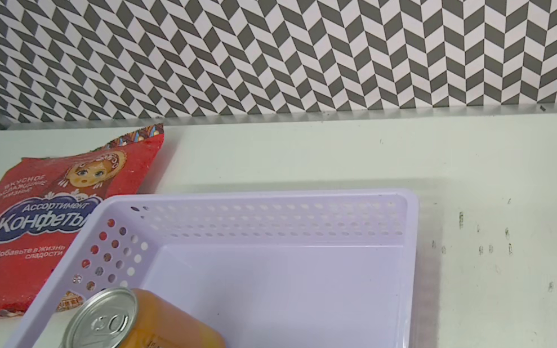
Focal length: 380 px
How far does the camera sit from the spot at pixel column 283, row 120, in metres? 0.601
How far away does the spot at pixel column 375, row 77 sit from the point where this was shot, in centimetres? 50.5
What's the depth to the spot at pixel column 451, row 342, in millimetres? 308
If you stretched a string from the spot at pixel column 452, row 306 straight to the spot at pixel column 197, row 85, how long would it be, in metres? 0.463
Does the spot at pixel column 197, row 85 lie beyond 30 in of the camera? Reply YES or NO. NO
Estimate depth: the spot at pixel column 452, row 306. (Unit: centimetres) 32.7
